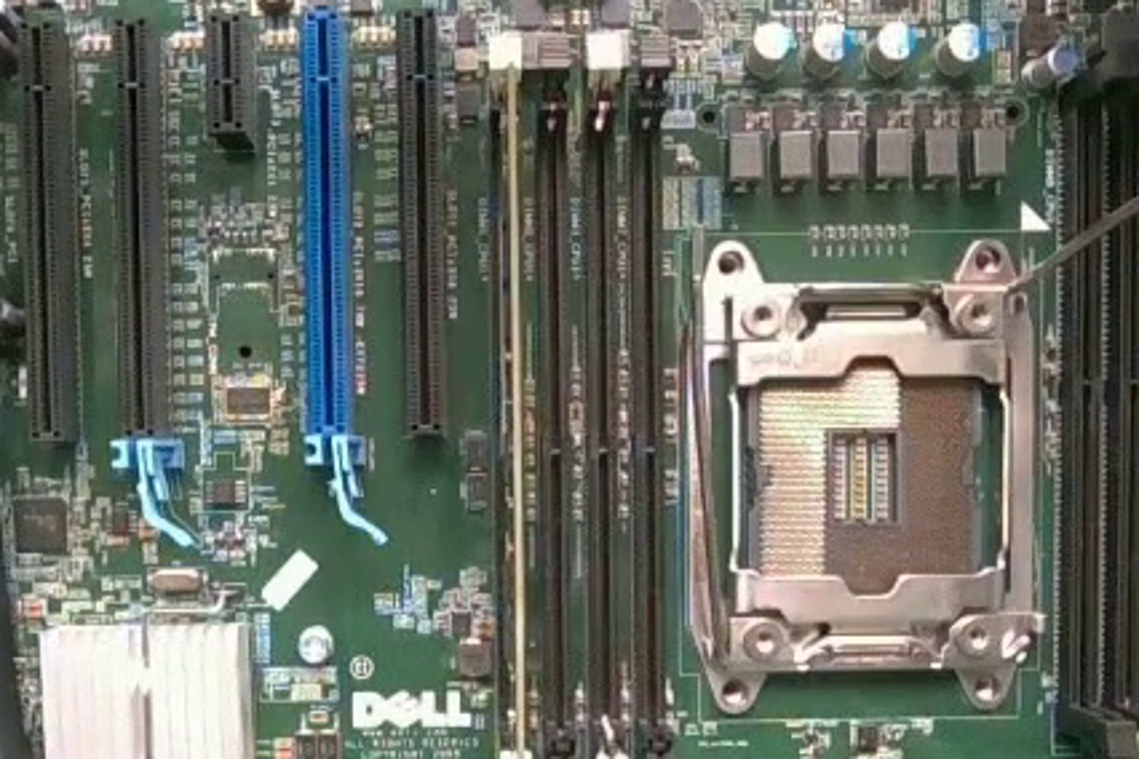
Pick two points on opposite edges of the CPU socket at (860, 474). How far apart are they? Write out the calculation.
Actual size ≈ 8.3 cm
Edges: (856, 283), (866, 668)
Apparent size = √((866 - 856)² + (668 - 283)²) = 385 px
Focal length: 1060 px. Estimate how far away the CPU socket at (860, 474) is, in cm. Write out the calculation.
Distance from the camera = focal length · actual size / apparent size = 1060 · 8.3 / 385 = 22.9 cm
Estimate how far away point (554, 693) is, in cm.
23.0
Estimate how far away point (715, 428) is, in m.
0.228
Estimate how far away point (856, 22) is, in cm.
22.7
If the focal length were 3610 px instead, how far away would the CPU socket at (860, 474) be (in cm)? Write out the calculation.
Distance from the camera = focal length · actual size / apparent size = 3610 · 8.3 / 385 = 77.8 cm
